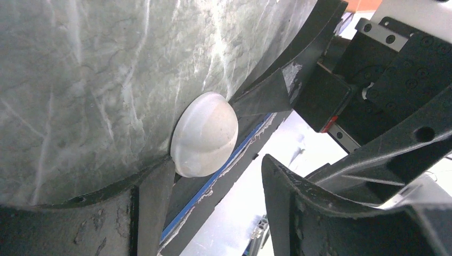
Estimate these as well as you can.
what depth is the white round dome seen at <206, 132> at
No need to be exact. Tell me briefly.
15cm or so.
